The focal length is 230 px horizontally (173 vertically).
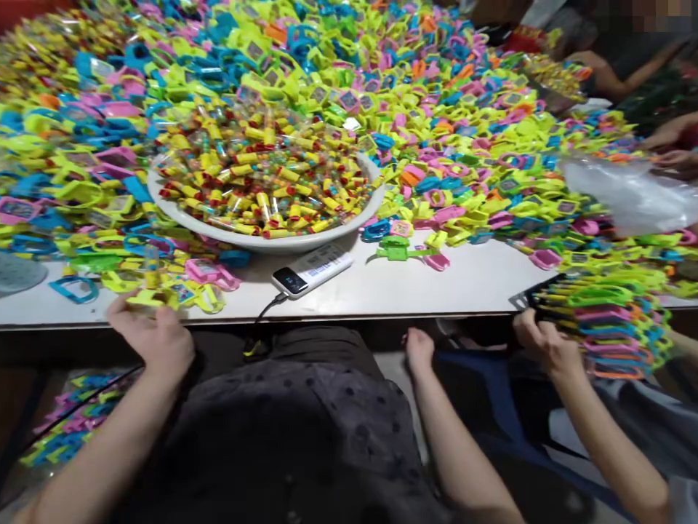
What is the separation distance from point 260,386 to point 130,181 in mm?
451

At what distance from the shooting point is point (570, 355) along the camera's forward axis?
1.307ft

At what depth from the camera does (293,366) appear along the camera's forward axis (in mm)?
381

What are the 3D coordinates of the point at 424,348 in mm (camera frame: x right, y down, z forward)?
(152, 232, 473)

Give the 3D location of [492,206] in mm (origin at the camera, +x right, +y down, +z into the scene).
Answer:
(303, -158, 493)

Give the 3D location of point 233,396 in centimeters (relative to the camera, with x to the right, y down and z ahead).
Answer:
(-16.3, 25.1, 31.4)

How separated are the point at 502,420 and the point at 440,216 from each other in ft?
2.409

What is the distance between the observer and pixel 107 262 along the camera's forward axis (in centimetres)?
31.6

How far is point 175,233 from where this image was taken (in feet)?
1.266

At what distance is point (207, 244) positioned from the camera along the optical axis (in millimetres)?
381

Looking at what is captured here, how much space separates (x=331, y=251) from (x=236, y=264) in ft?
0.557

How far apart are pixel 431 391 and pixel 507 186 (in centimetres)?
56.7

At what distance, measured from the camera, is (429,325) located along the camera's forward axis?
3.342 feet

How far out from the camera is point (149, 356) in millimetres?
237

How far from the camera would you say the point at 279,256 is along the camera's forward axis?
0.400 metres

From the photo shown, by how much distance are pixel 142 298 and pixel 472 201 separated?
1.942 ft

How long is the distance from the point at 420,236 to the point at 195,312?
0.481 metres

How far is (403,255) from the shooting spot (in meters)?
0.470
